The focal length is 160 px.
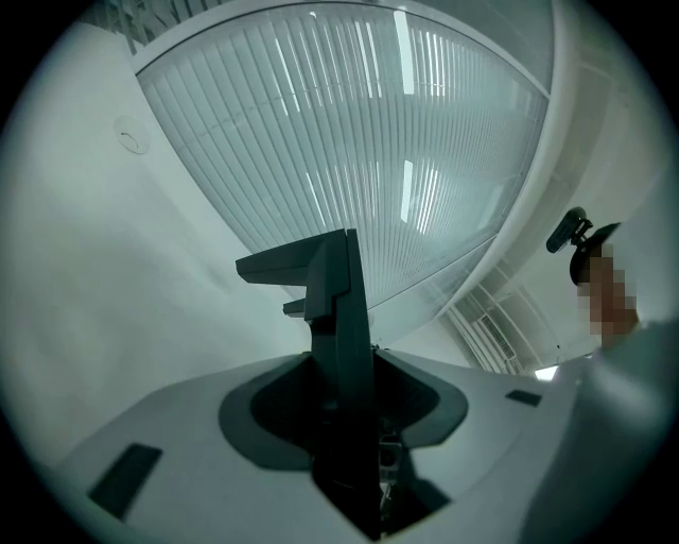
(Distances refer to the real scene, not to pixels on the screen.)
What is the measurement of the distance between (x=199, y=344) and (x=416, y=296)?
1283 mm

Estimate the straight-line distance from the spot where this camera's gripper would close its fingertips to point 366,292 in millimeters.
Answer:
680

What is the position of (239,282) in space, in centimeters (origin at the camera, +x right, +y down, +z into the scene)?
(-18.0, 1.7, 25.7)

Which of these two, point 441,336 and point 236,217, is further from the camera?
point 441,336

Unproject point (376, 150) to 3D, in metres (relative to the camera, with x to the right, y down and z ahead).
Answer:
(0.081, -0.279, 0.308)

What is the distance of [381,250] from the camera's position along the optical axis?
1.925ft

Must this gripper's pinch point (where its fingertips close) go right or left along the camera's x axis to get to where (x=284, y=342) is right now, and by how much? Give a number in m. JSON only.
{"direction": "left", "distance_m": 0.129}

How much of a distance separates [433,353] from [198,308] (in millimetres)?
3345

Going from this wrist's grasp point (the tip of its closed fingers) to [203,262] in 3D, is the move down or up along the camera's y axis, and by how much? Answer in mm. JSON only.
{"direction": "up", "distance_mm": 67}

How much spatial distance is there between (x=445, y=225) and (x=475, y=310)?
9.862ft

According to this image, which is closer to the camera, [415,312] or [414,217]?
[414,217]

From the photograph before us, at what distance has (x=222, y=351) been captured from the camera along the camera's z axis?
150 mm

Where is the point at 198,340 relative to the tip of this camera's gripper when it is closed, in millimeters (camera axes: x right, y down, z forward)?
(-154, 17, 16)

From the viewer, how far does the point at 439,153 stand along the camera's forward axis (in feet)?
1.180

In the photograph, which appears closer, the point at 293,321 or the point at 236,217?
the point at 236,217

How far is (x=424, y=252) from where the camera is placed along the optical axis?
72.6 centimetres

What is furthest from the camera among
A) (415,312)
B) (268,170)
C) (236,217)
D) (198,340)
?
(415,312)

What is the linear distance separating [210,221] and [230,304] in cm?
14.9

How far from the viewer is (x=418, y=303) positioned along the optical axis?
52.99 inches

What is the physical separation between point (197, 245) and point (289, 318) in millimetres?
301

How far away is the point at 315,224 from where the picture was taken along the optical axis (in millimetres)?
403

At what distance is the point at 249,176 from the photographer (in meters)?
0.258

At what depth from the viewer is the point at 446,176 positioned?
43.4 cm

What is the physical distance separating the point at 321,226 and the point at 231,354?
34.7cm

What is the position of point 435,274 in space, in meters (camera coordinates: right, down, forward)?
(0.641, 0.014, 0.989)

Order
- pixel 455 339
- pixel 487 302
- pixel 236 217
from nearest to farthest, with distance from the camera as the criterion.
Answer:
pixel 236 217 < pixel 487 302 < pixel 455 339

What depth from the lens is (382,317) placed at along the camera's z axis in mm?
1149
